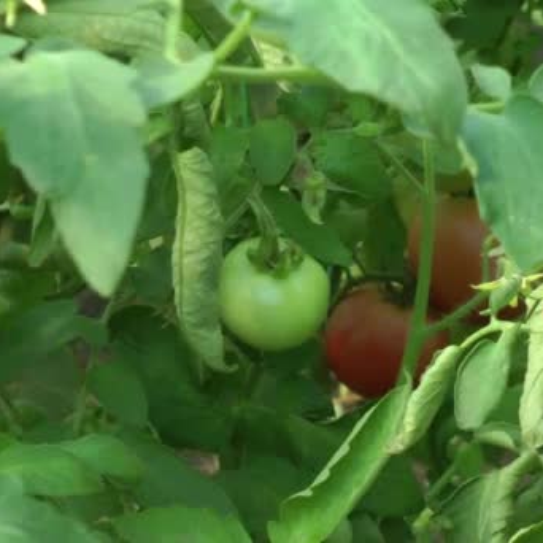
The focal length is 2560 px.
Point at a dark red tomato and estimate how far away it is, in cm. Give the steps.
Location: (372, 342)
Edge pixels: (331, 316), (423, 372)
Span in pixels = √((423 - 331)² + (372 - 316)²) = 108 px
Actual span ≈ 6.2 cm
Distance from the camera = focal length × actual span / span in pixels = 2560 × 6.2 / 108 = 147.0 cm
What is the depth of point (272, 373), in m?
1.320
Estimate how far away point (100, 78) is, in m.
0.808
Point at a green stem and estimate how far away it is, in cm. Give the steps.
Location: (423, 267)
Edge pixels: (408, 377), (426, 142)
Span in pixels = √((426 - 408)² + (377 - 142)²) = 236 px
Actual span ≈ 11.5 cm
Distance from the camera = focal length × actual span / span in pixels = 2560 × 11.5 / 236 = 124.7 cm
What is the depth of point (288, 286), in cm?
119.7
